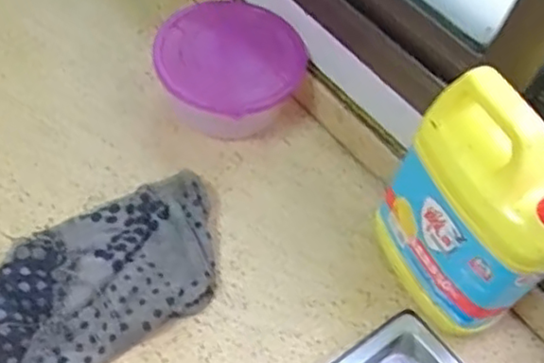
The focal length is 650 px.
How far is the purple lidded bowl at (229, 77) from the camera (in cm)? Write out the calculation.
Endpoints: (152, 63), (308, 63)
Real span ≈ 17.1 cm
Span in pixels = 308 - 152 = 156 px
Depth = focal length × real span / span in pixels = 650 × 17.1 / 156 = 71.3 cm
